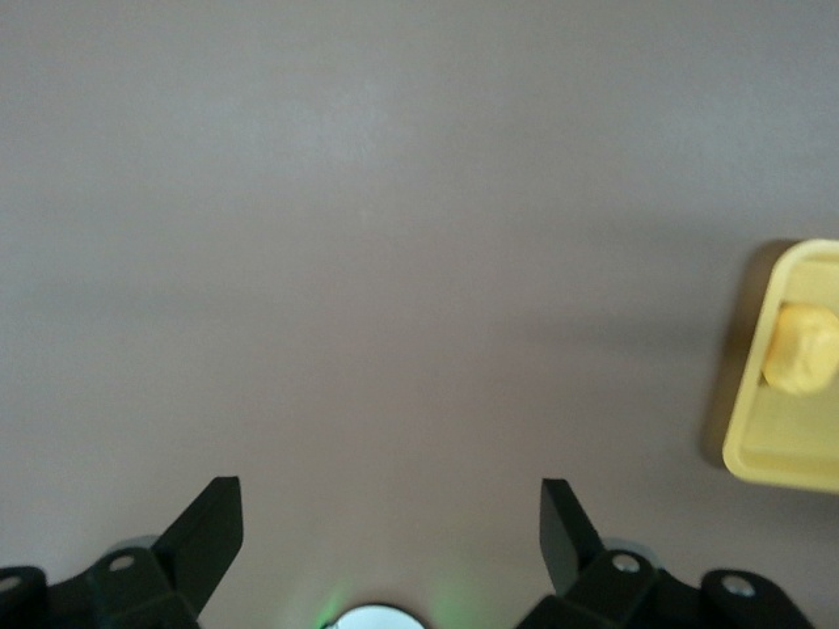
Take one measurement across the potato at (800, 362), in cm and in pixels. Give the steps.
True size ≈ 8.7 cm
Opposite edges: (800, 304), (800, 395)
Size in the image = 395 − 304 = 91 px
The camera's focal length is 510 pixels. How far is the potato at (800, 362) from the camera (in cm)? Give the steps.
Depth = focal length × true size / size in the image = 510 × 8.7 / 91 = 48.8 cm
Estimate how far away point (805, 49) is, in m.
0.443
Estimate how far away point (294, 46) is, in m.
0.505
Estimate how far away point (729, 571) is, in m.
0.100
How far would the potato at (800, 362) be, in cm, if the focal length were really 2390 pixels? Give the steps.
Depth = focal length × true size / size in the image = 2390 × 8.7 / 91 = 228.5 cm
